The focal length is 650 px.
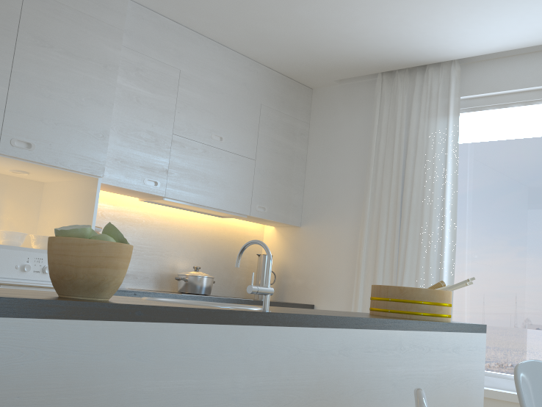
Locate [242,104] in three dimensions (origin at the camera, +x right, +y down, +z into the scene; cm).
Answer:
(-20, -72, 473)

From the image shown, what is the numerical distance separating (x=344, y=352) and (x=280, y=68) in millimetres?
3179

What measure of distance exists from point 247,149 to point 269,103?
0.44m

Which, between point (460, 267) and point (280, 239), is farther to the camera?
point (280, 239)

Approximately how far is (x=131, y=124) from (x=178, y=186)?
52 cm

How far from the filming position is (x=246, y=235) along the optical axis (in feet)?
17.4

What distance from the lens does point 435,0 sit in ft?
11.8

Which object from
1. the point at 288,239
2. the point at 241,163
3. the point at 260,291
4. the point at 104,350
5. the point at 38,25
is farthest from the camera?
the point at 288,239

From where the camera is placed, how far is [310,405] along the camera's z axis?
202 cm

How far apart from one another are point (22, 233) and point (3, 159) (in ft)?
1.50

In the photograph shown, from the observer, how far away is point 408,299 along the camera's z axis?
2.88 metres

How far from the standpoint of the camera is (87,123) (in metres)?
3.52

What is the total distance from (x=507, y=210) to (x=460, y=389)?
1.74m

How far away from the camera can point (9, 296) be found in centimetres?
135

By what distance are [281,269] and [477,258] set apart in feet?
5.31

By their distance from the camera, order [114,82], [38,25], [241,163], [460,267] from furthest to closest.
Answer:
1. [241,163]
2. [460,267]
3. [114,82]
4. [38,25]

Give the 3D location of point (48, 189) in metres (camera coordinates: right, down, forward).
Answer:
(-1.33, -0.08, 3.92)

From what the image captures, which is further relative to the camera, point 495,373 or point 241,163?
point 241,163

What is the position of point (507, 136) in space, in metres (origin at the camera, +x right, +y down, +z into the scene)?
(1.58, -0.45, 4.29)

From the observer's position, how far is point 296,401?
1.97 m

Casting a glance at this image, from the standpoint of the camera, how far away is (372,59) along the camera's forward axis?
4.58 meters

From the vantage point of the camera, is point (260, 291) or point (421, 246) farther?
point (421, 246)

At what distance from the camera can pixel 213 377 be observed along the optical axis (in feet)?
5.63
